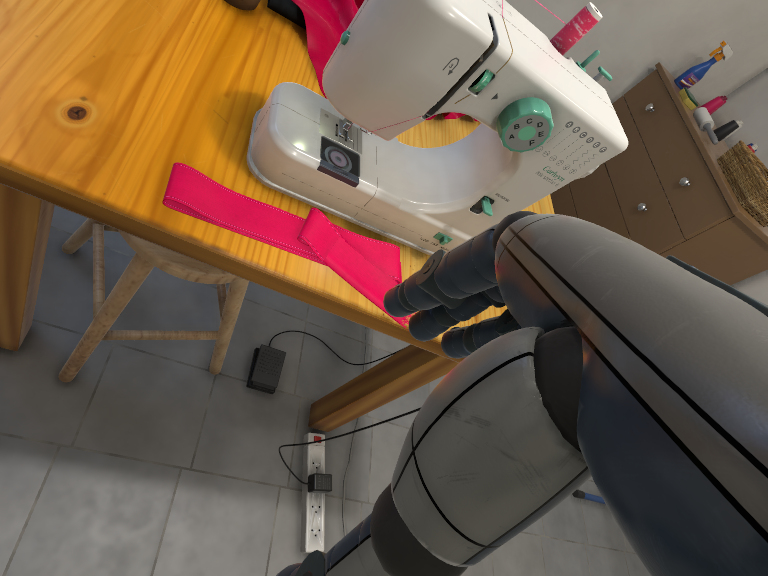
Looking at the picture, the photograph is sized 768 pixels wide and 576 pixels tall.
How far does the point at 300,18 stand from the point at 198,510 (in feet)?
3.166

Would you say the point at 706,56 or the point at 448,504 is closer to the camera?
the point at 448,504

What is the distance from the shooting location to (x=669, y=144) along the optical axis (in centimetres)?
199.3

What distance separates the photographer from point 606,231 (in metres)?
0.102

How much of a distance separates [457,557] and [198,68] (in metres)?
0.584

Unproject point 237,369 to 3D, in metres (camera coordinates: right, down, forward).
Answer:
(-0.374, 0.208, 1.215)

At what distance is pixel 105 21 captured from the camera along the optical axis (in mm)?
490

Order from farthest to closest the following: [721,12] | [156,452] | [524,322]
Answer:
[721,12]
[156,452]
[524,322]

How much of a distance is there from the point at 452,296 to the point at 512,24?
38.1 cm

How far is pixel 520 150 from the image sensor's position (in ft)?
1.521

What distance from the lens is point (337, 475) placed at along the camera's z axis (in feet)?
4.079

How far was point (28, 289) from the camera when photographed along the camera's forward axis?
77.9 cm

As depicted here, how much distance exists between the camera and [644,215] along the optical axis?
1.967 meters

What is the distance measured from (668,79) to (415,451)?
8.400 ft

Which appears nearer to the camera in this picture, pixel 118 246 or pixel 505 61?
pixel 505 61

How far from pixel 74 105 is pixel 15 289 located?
1.626ft

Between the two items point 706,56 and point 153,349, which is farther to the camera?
point 706,56

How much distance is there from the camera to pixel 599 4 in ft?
6.710

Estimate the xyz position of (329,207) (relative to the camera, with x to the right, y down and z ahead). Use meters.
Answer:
(-0.063, -0.092, 0.547)

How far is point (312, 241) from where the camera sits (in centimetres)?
50.3

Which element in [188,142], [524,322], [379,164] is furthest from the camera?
[379,164]

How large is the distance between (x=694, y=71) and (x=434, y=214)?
86.62 inches

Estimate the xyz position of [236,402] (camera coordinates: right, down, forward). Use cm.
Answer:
(-36.3, 28.2, 117.4)
